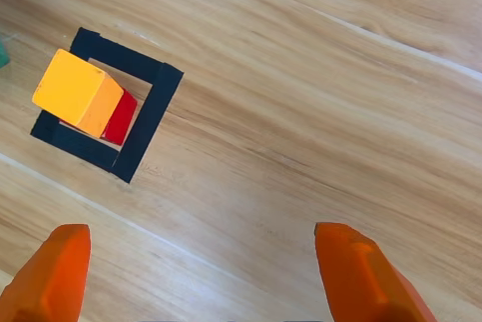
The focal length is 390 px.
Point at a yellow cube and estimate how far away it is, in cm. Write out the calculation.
Location: (79, 91)
Edges: (44, 74), (113, 112)
Span in the image = √((113 − 44)² + (112 − 74)²) = 79 px
Real span ≈ 5.1 cm
Distance from the camera = focal length × real span ÷ span in the image = 390 × 5.1 ÷ 79 = 25.2 cm
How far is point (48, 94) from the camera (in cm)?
25.6
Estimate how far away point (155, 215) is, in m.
0.325
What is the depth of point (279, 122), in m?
0.310
